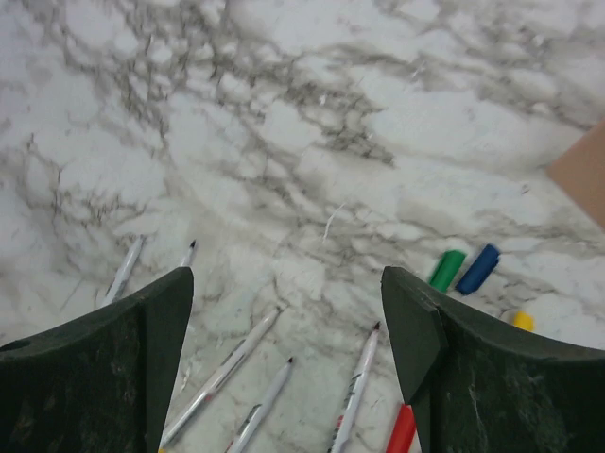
the blue cap at pixel x=488, y=259 left-right offset	right: 142 millimeters
the yellow cap at pixel x=524, y=318 lateral offset	right: 160 millimeters
the white pen at pixel x=345, y=422 left or right of hand	right
